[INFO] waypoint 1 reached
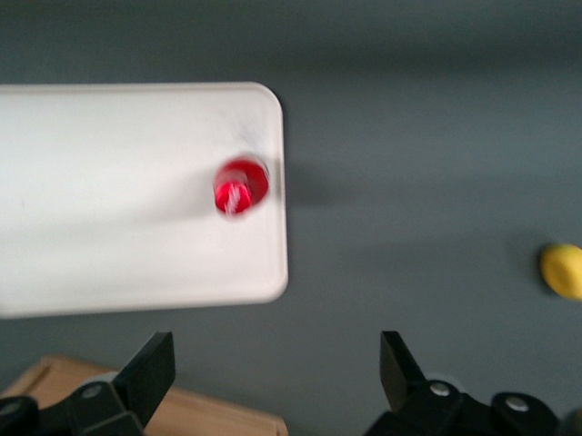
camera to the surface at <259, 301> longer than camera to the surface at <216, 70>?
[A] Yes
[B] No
A
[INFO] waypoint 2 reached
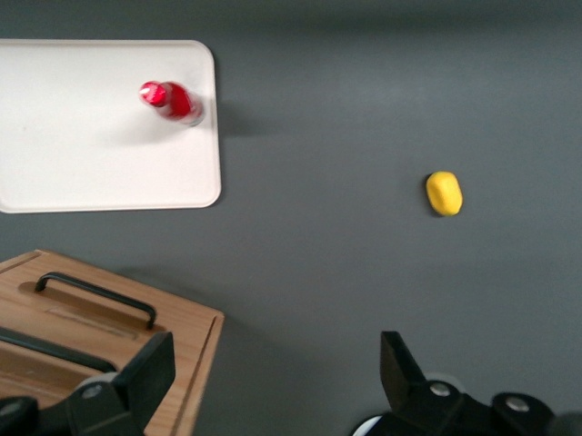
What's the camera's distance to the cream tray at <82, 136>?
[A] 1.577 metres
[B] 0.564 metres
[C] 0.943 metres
B
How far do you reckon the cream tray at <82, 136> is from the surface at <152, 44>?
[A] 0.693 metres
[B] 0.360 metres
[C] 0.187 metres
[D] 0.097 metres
C
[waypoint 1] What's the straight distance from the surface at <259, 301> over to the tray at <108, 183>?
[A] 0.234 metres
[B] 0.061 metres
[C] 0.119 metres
A
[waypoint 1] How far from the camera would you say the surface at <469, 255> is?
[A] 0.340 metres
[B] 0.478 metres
B
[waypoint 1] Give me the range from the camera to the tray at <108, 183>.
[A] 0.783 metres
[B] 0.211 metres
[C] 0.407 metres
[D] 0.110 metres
C
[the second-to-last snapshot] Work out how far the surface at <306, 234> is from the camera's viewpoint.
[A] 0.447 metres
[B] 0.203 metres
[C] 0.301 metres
A
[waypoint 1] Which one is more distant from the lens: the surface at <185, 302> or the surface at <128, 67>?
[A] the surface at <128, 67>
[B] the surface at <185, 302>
B
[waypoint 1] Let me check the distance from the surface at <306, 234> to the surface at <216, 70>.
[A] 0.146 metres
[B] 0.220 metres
B
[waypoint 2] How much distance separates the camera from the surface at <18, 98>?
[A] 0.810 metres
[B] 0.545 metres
B
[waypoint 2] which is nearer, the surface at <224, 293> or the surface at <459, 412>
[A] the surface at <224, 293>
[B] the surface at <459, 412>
B
